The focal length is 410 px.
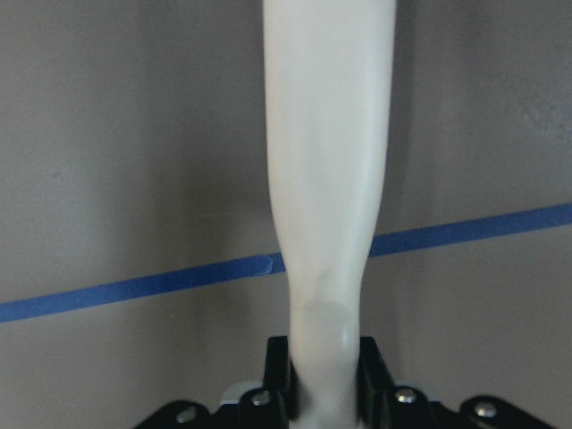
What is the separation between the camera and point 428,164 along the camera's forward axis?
0.18 meters

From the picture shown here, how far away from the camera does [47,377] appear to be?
21.2cm

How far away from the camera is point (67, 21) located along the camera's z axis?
17.1cm

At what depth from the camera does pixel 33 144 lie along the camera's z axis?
18.4cm

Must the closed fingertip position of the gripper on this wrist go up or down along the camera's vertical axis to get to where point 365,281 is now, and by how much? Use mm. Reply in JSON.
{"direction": "up", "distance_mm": 26}

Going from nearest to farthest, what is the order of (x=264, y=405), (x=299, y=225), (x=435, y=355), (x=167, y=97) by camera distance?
1. (x=264, y=405)
2. (x=299, y=225)
3. (x=167, y=97)
4. (x=435, y=355)

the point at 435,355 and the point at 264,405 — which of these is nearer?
the point at 264,405

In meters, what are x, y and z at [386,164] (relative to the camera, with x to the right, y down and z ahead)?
(0.043, -0.023, 0.182)

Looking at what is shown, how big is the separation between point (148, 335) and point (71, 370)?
0.05 meters

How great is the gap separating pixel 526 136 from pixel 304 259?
116 mm

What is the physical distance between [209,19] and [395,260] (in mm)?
132

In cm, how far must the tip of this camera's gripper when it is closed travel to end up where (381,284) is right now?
5.3

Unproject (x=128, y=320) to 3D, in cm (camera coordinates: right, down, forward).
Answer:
(-7.8, 5.1, 20.3)

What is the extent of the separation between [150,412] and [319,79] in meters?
0.19

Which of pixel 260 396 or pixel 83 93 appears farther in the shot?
pixel 83 93

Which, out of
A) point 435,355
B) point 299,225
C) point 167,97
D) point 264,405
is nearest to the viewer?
point 264,405

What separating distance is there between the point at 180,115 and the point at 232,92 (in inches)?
0.97

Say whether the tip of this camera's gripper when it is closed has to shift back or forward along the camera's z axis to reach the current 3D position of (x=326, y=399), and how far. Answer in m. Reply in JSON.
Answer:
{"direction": "back", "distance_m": 0.027}

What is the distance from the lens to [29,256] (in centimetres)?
19.7

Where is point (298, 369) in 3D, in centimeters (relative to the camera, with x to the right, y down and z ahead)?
(0.3, 5.0, 13.6)

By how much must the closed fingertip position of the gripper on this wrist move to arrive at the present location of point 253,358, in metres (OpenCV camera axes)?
(-0.030, 0.014, 0.046)

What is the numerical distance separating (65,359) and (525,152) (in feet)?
0.78

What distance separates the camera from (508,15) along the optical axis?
16.6 cm

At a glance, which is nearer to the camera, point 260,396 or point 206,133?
point 260,396

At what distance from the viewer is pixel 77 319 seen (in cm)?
20.4

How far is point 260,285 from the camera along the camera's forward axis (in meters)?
0.20

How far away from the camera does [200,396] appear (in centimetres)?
21.2
